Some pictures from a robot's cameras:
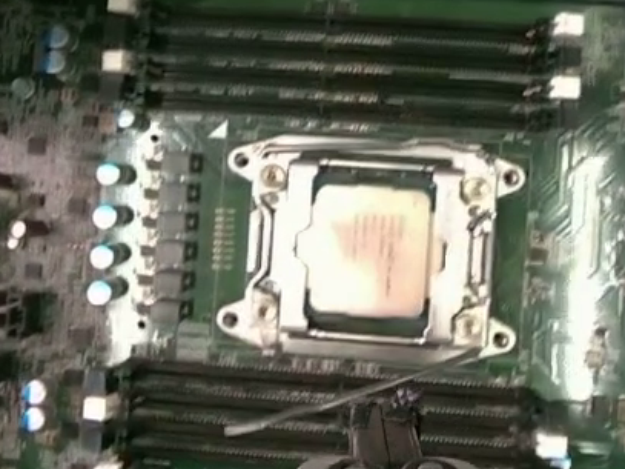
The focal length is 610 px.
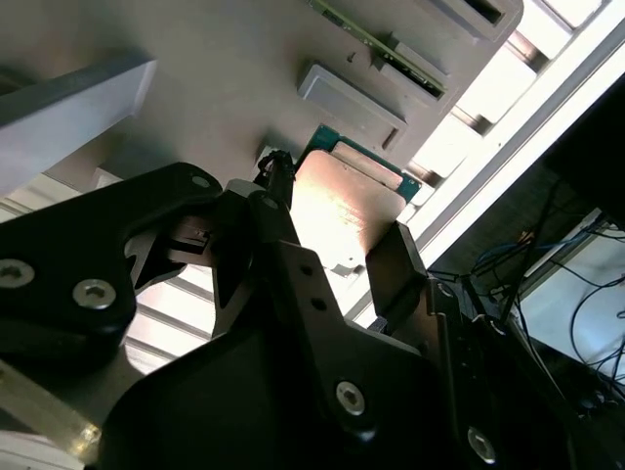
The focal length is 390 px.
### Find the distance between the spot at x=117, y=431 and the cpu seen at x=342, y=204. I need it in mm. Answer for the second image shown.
Best guess: 107 mm.

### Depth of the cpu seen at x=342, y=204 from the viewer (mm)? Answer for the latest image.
146 mm, roughly.

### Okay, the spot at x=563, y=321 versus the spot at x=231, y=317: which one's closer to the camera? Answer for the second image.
The spot at x=231, y=317, it seems.

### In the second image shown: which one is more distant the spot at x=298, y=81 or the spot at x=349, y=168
My answer is the spot at x=298, y=81.

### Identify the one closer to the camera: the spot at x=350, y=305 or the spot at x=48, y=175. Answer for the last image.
Should be the spot at x=48, y=175.

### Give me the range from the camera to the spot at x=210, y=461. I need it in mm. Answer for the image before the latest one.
The spot at x=210, y=461 sits about 221 mm away.

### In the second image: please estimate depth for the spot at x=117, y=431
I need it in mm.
It's about 54 mm away.

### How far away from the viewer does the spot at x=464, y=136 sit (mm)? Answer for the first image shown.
It's about 210 mm away.

